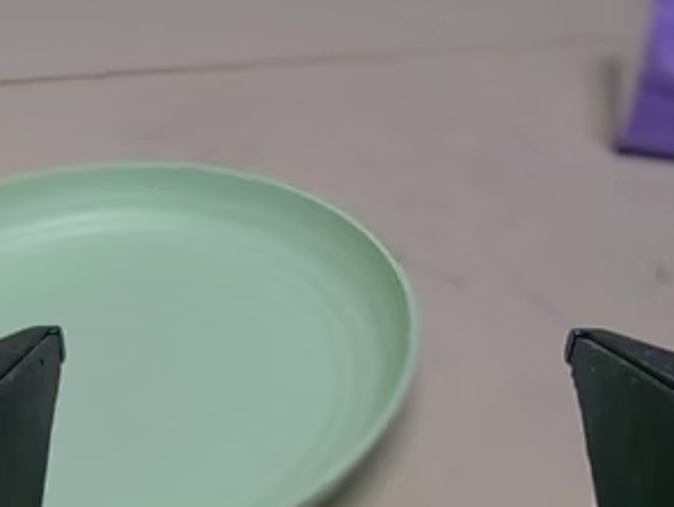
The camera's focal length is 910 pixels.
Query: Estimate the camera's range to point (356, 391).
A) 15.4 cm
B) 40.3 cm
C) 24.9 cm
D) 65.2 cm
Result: C) 24.9 cm
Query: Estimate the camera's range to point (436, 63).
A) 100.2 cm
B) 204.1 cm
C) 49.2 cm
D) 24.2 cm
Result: C) 49.2 cm
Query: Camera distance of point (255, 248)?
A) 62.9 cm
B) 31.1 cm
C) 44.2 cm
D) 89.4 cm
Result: B) 31.1 cm
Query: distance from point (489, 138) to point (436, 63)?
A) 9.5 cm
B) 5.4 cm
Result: A) 9.5 cm
